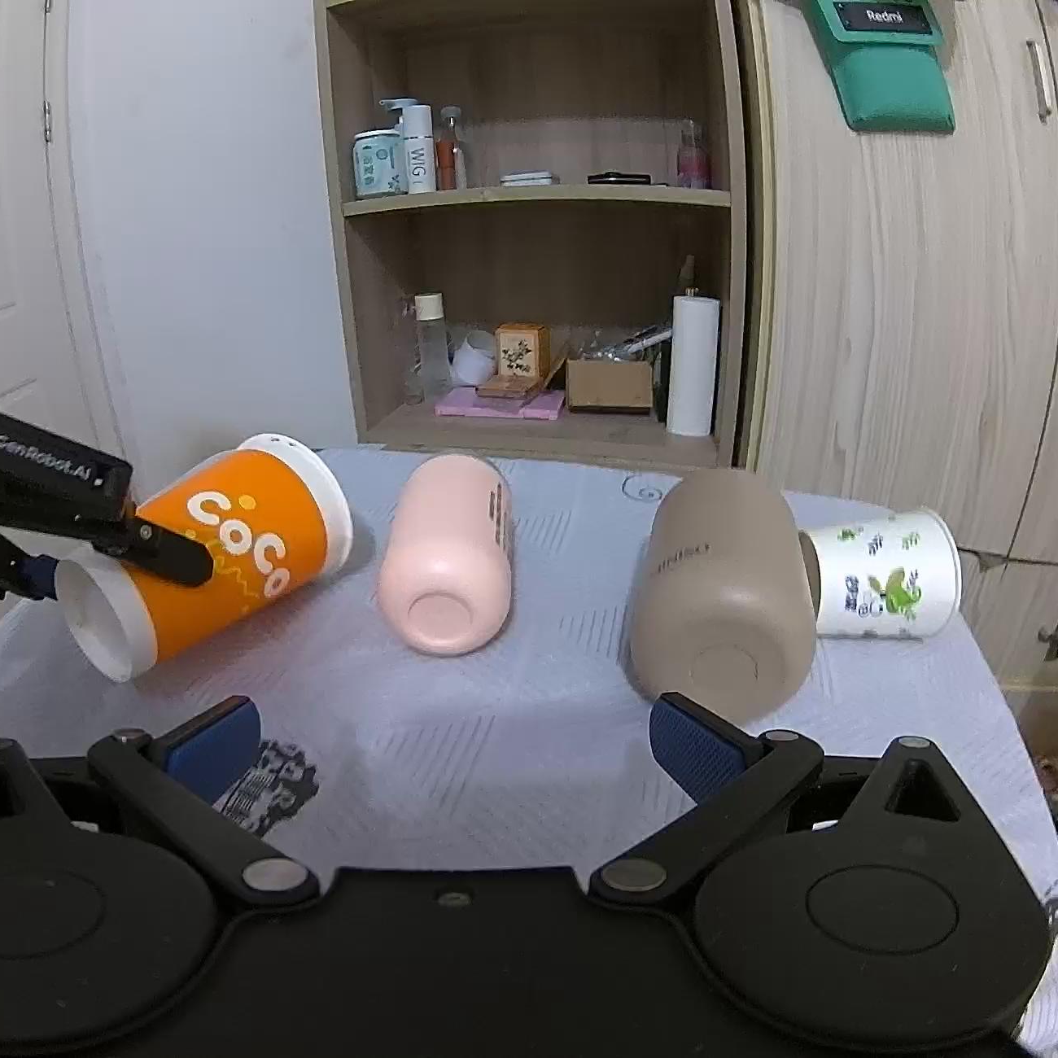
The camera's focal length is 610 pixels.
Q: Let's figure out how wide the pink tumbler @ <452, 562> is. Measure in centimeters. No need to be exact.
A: 6
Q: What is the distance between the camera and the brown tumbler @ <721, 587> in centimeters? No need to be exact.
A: 20
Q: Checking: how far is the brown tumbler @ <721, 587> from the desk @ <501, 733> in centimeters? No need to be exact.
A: 10
